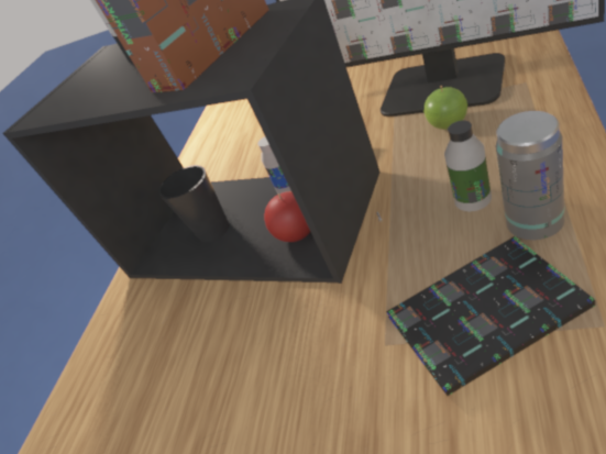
From the lens, the book at 487,313 is about 571 mm away.
The distance from the camera to the bottle at 467,167 comes out to 664 mm.
Between the jar at 531,174 and the point at 554,165, the distance is 26 mm.
